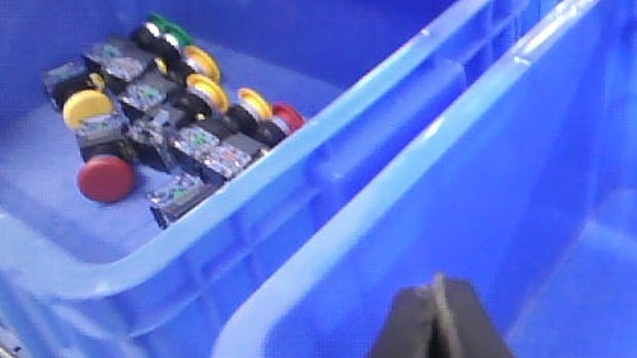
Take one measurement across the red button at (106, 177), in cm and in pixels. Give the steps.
Real span ≈ 3.4 cm
Opposite edges: (106, 156), (106, 201)
Span in pixels = 201 - 156 = 45 px
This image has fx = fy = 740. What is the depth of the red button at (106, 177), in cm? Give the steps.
Distance from the camera = focal length · real span / span in pixels = 740 · 3.4 / 45 = 55.9 cm
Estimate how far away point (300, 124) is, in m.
0.55
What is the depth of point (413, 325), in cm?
9.7
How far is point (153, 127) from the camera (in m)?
0.56
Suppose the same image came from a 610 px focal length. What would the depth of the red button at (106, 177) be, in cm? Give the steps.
Distance from the camera = focal length · real span / span in pixels = 610 · 3.4 / 45 = 46.1 cm
